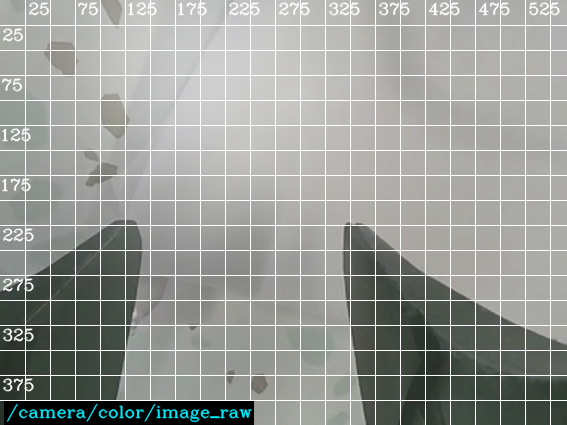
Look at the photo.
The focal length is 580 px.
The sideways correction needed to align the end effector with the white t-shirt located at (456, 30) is 6.3 cm to the right.
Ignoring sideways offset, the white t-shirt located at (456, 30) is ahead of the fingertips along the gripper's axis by 5.6 cm.
